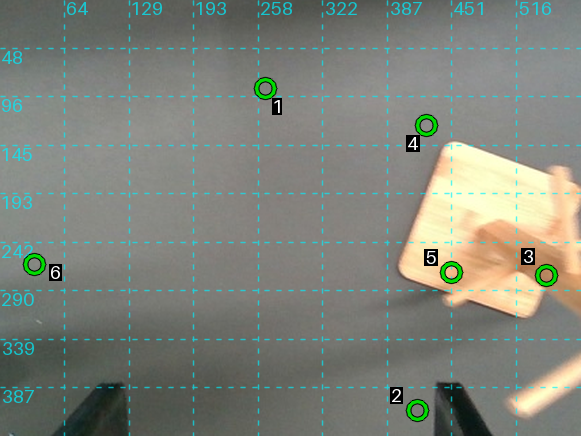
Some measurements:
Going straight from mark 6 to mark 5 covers 0.486 meters.
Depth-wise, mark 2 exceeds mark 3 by 0.223 meters.
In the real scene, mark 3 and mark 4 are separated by 0.233 meters, point to point.
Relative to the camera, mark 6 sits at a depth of 0.629 meters.
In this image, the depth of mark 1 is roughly 0.580 meters.
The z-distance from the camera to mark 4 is 0.572 meters.
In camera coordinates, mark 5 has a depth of 0.583 meters.
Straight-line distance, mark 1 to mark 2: 0.413 meters.
